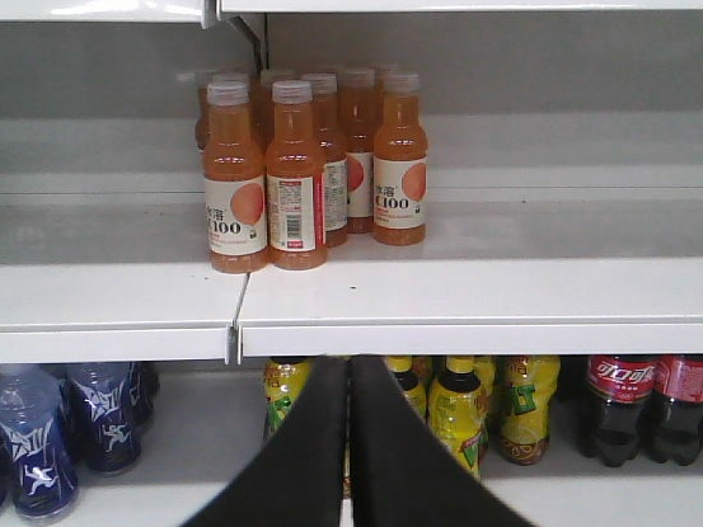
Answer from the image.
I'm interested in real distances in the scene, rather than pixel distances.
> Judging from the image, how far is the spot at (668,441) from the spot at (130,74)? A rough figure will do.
Going straight from the spot at (668,441) to the spot at (130,74) covers 0.84 m.
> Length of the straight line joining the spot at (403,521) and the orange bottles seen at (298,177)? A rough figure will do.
Measured point to point, the spot at (403,521) and the orange bottles seen at (298,177) are 0.59 m apart.
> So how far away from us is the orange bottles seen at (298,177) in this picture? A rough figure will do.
Looking through the camera, the orange bottles seen at (298,177) are about 0.64 m away.
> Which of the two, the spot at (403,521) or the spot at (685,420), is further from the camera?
When the spot at (403,521) and the spot at (685,420) are compared by camera distance, the farther is the spot at (685,420).
